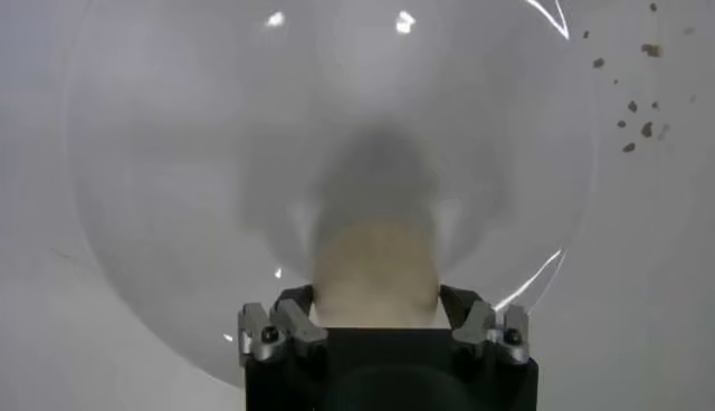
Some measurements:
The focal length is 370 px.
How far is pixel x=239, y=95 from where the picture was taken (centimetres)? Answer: 23.2 cm.
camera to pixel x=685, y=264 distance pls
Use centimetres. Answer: 27.3 cm.
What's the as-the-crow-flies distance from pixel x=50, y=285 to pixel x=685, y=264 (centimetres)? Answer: 44.6 cm.
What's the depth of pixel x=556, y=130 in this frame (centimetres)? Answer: 24.9 cm.
